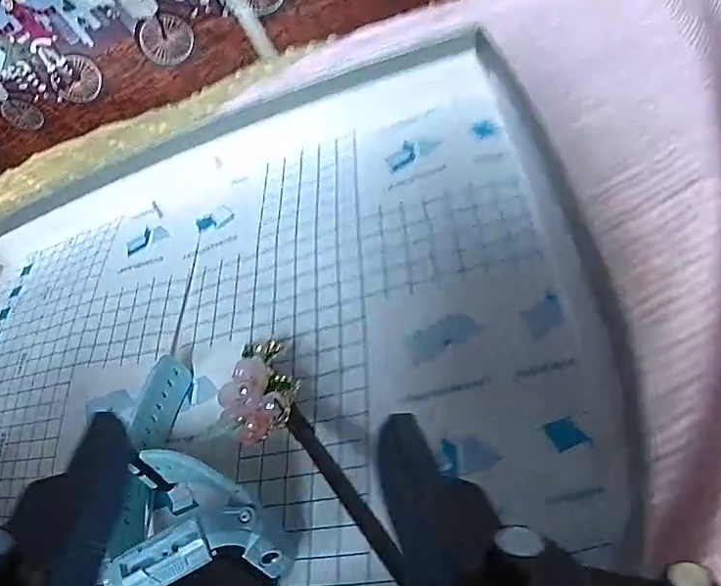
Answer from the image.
What's the depth of the light blue watch at pixel (196, 543) in this frame? No need to be exact. Don't use digits. fifteen centimetres
Estimate the distance from the camera to the flowered hairpin at pixel (264, 396). No need to be exact. Don't use digits. twenty centimetres
farther from camera: point (10, 321) than point (391, 197)? yep
Checking: how far is point (227, 458) from my camera right now? No need to be exact. Don't use digits. twenty-one centimetres
